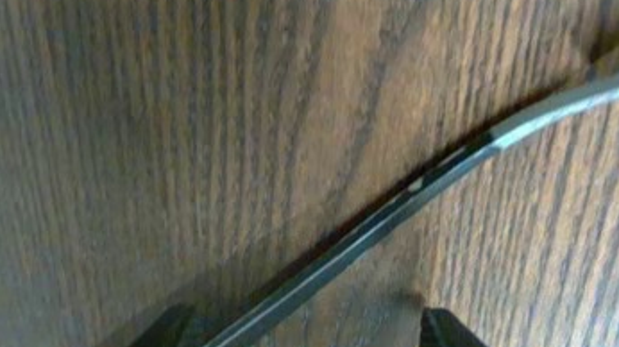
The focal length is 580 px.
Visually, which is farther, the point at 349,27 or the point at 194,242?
the point at 194,242

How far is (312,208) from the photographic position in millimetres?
101

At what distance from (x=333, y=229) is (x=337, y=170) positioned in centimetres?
1.2

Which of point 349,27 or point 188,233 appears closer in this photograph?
point 349,27

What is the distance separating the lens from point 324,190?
0.099 m

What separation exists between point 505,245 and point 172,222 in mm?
60

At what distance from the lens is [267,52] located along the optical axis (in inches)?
3.55

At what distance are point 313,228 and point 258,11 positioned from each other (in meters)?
0.039

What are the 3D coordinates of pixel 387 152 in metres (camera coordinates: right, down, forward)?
(0.012, -0.003, 0.093)

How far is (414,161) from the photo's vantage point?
3.64 inches

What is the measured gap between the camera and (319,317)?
4.40 inches

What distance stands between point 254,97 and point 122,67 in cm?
2.4

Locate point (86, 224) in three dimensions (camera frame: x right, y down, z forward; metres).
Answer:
(-0.045, 0.010, 0.117)

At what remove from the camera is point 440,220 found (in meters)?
0.096

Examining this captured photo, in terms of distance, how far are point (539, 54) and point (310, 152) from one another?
0.038m

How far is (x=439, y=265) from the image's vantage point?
0.328ft

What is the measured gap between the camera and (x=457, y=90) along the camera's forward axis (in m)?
0.085

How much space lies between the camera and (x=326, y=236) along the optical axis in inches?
4.06

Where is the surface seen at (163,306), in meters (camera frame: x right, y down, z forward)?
(-0.030, 0.027, 0.122)

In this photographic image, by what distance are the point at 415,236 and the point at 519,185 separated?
0.063ft
